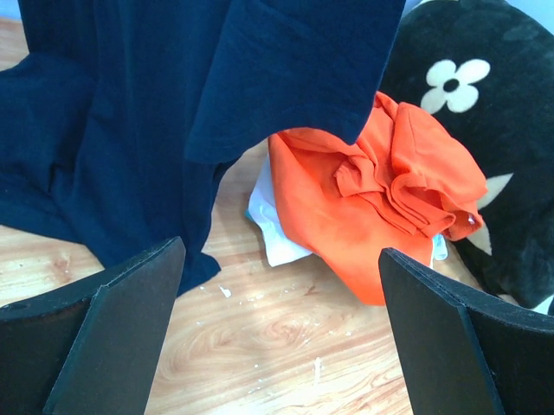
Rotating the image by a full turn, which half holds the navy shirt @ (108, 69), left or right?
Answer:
Left
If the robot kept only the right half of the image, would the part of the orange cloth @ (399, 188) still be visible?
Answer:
Yes
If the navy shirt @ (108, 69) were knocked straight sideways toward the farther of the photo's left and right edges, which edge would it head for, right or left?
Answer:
Right
